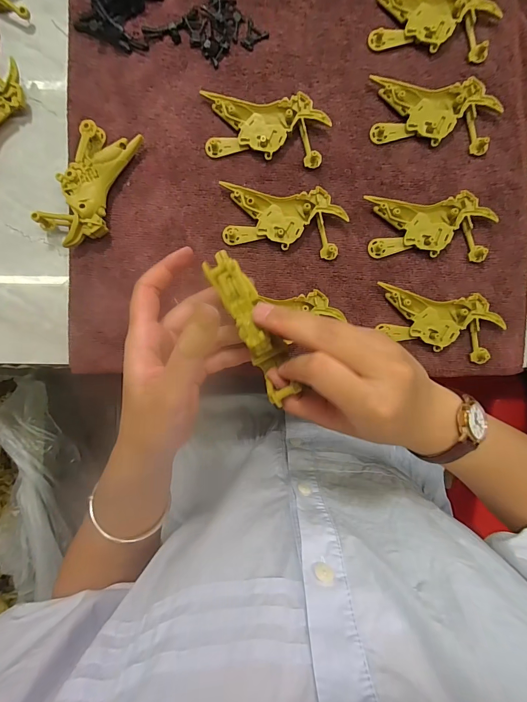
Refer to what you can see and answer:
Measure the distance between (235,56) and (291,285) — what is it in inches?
7.63

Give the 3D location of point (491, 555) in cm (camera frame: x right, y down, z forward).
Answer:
(15.7, 14.1, 23.4)

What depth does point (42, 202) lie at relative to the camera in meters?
0.30

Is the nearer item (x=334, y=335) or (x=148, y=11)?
(x=334, y=335)

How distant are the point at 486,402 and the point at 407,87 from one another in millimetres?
522

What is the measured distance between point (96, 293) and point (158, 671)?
0.26m

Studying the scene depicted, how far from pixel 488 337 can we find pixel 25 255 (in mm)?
404

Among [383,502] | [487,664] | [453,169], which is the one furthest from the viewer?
[453,169]

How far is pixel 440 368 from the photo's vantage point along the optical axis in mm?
294

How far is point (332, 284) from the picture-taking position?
0.959 ft

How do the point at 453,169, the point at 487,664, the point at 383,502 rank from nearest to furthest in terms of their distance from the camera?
the point at 487,664 < the point at 383,502 < the point at 453,169

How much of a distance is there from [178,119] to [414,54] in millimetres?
203

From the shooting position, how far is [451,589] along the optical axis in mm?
188

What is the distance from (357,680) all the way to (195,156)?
1.168ft

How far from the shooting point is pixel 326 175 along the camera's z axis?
288 mm

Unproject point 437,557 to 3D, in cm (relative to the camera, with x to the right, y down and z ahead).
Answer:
(10.5, 12.5, 20.7)

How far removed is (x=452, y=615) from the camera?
0.17 meters

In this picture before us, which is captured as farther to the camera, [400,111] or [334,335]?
[400,111]

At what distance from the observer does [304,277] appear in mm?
292

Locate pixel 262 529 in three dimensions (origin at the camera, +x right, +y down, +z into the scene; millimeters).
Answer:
(-1, 122, 233)

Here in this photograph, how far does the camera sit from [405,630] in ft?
0.57

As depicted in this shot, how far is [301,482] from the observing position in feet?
0.96
